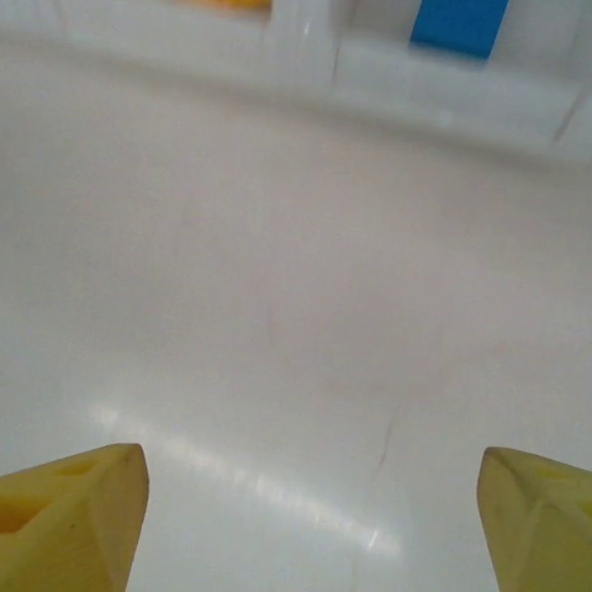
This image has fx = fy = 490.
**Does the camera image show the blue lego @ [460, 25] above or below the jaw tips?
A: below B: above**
B

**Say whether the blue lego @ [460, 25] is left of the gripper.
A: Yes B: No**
B

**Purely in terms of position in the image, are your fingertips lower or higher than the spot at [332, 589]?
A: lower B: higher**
B

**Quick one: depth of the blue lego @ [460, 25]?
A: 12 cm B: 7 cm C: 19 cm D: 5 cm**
C

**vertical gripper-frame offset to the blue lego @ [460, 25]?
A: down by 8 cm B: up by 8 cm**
B

